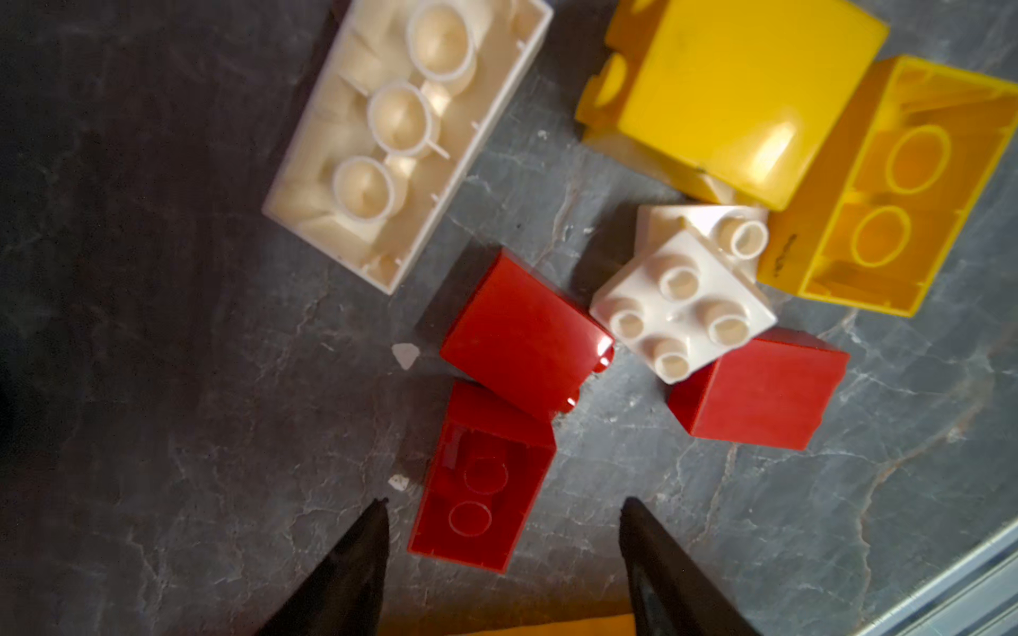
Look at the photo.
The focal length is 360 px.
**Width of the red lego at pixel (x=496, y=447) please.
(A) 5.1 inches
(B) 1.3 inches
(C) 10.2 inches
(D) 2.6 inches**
B

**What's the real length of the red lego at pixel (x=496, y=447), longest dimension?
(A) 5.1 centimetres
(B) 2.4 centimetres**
A

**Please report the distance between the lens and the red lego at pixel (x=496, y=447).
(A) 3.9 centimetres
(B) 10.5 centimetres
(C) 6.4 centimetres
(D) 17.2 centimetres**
B

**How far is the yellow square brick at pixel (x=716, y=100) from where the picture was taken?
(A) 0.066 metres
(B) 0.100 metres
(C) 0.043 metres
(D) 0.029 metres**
A

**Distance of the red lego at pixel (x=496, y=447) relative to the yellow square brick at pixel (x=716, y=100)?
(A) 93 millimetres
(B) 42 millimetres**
A

